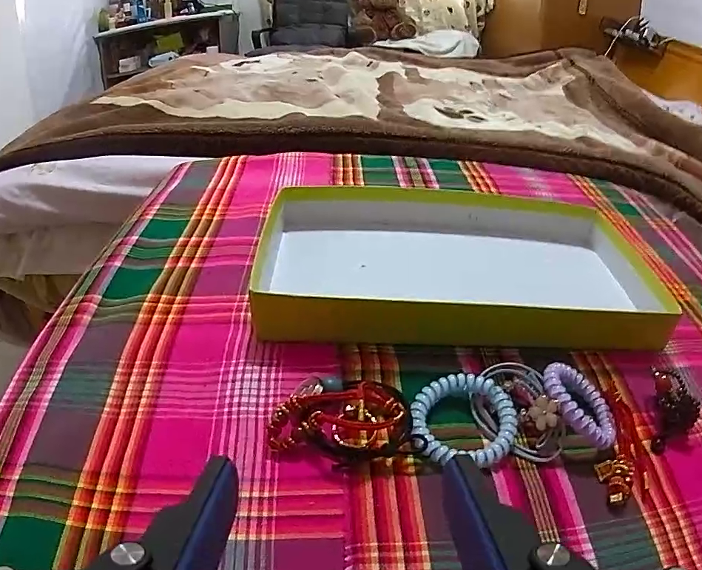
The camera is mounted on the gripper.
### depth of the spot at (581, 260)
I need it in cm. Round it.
35 centimetres

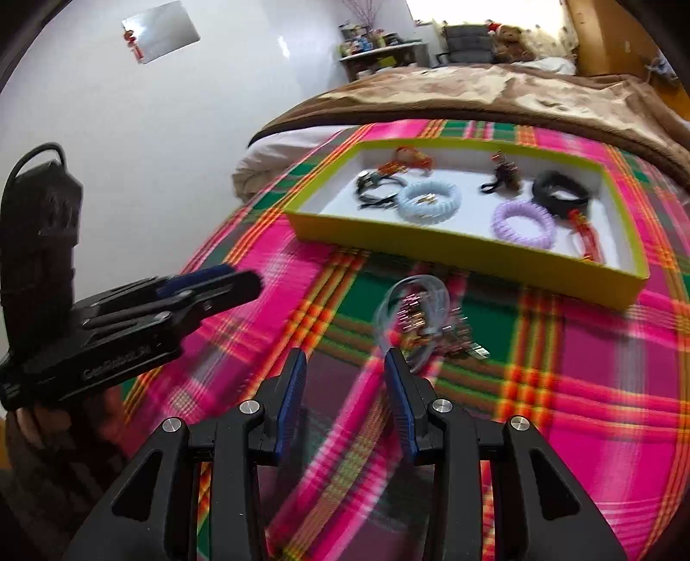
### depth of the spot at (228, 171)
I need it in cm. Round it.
132 centimetres

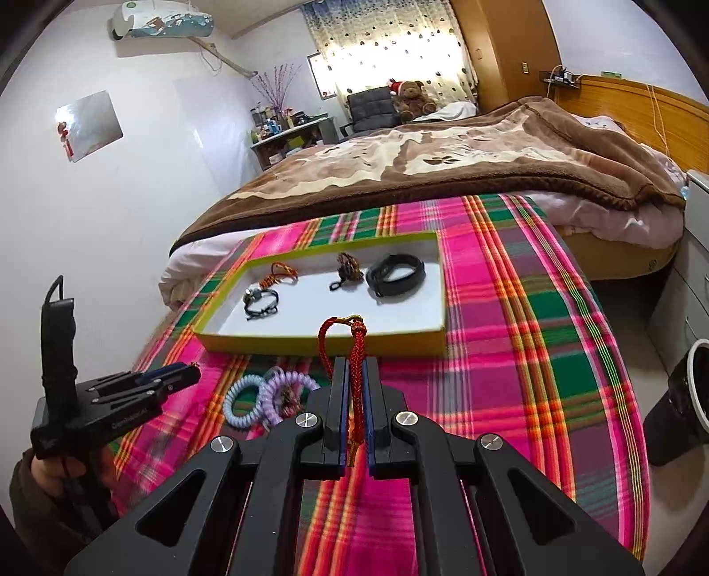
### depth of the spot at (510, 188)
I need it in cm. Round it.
47 centimetres

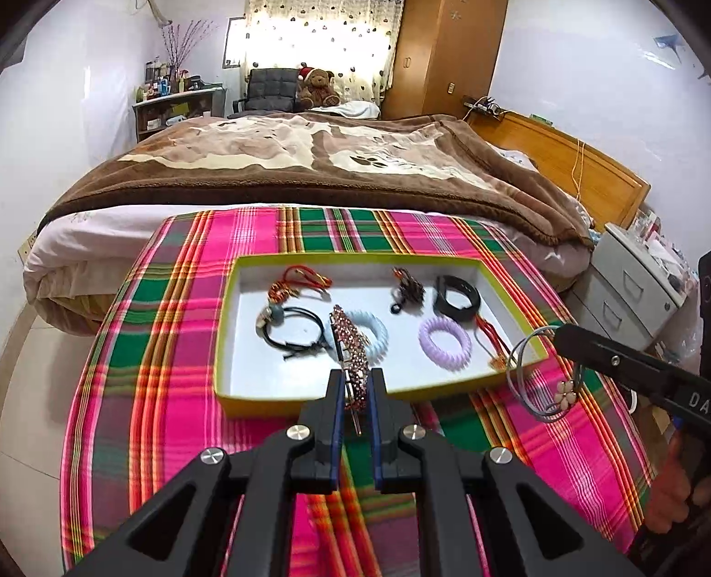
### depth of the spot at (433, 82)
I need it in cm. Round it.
156 centimetres

